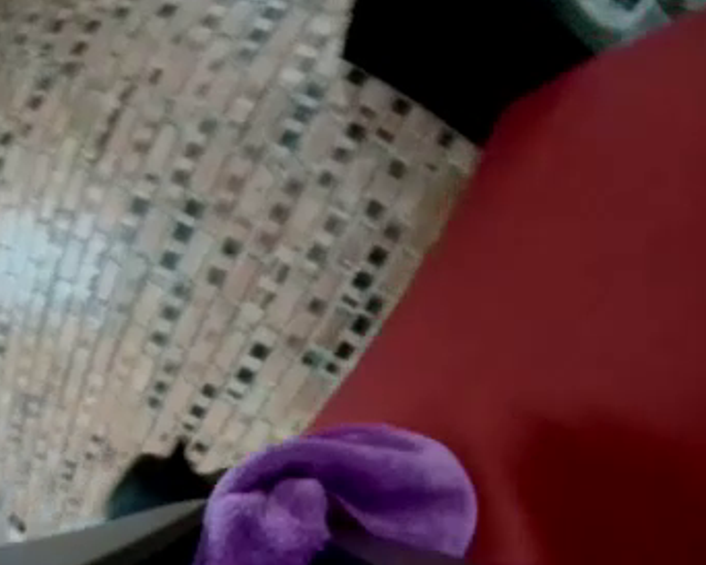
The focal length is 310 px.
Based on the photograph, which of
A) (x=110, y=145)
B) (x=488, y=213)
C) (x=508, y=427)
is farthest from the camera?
(x=110, y=145)

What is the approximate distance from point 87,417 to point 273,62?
109.3 centimetres

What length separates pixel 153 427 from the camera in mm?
679

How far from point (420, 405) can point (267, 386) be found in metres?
0.524

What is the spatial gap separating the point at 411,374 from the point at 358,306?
0.404 meters

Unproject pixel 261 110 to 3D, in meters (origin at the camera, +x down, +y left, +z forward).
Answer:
(-0.399, 0.184, 0.667)

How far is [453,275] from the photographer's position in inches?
16.51

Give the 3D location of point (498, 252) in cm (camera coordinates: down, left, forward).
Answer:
(-3.6, -16.2, 36.0)

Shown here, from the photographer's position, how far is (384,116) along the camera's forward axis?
73.3cm

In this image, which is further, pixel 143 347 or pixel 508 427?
pixel 143 347

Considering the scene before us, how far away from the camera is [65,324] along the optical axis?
23.29 inches

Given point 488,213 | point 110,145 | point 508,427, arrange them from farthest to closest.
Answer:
1. point 110,145
2. point 488,213
3. point 508,427

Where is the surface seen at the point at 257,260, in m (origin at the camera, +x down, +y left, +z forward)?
(-0.055, 0.216, 0.699)

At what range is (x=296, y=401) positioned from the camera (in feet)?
2.481

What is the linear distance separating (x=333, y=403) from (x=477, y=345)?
0.922ft

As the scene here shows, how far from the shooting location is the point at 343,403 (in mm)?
464

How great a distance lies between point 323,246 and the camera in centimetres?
73.0

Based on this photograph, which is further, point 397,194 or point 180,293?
point 397,194

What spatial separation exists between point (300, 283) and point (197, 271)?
0.247 meters

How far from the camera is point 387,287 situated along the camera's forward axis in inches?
30.47

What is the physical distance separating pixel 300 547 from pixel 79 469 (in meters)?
1.160

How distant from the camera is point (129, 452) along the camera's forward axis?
26.25 inches
